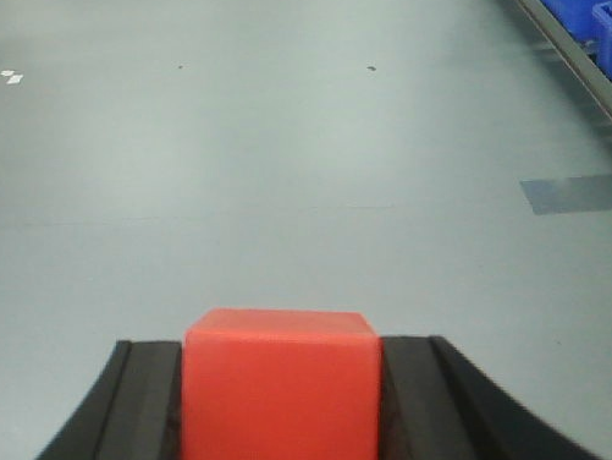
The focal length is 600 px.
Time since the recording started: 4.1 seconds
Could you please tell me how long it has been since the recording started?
4.1 seconds
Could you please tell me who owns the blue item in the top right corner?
Can't tell from the photo
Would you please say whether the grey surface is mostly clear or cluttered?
The grey surface is mostly clear, with only a few small bits on it.
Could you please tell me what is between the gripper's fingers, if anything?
A red block
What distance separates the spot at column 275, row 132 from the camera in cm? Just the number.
183
